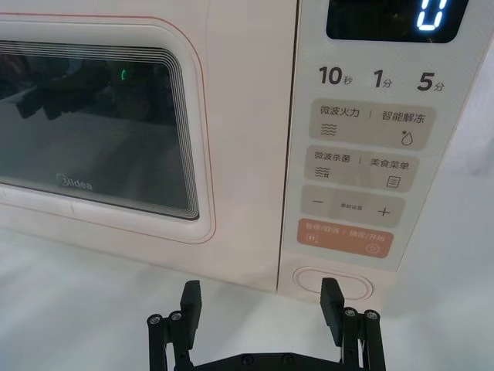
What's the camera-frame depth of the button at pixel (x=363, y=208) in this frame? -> 7.0in
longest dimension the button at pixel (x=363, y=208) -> 2.3in
